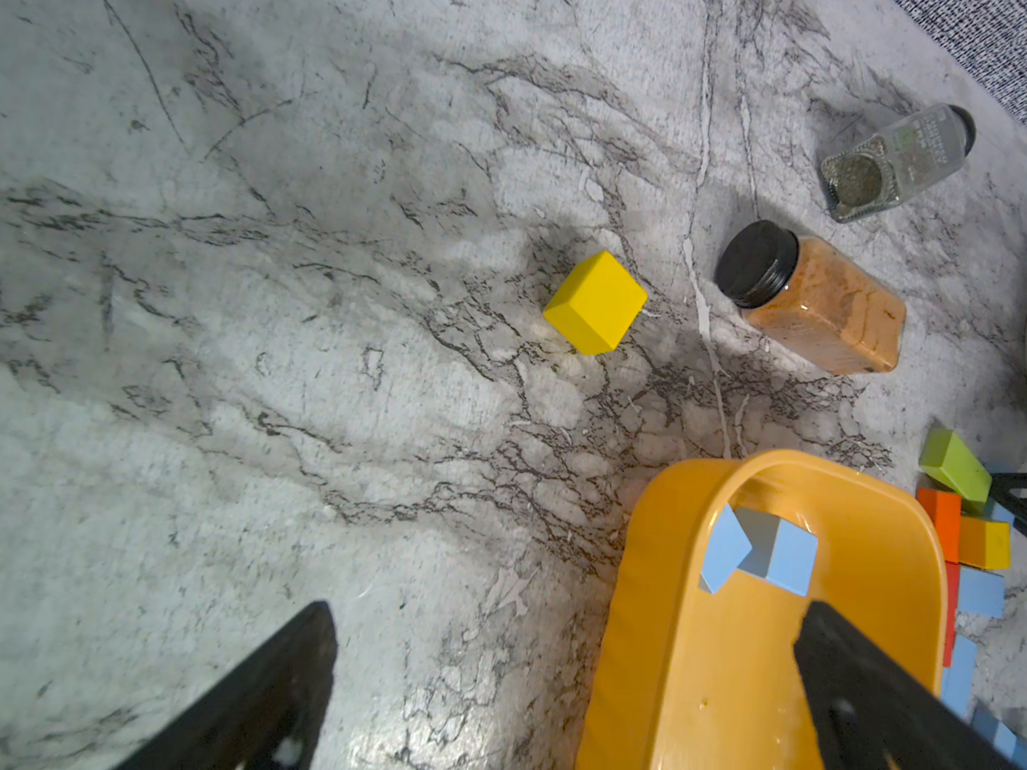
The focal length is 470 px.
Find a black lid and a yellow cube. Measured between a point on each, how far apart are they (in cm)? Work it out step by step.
Black lid: pixel (755, 267), depth ~ 23.4 cm
Yellow cube: pixel (592, 310), depth ~ 19.6 cm
Difference across the image ~ 8.7 cm
Depth difference = 23.4 - 19.6 = 3.8 cm
Total distance = sqrt(difference across the image**2 + depth difference**2) = sqrt(8.7**2 + 3.8**2) = 9.5 cm
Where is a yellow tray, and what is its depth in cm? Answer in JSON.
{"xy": [699, 692], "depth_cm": 23.9}
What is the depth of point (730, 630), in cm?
25.0
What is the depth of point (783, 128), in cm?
29.1
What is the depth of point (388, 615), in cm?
18.4
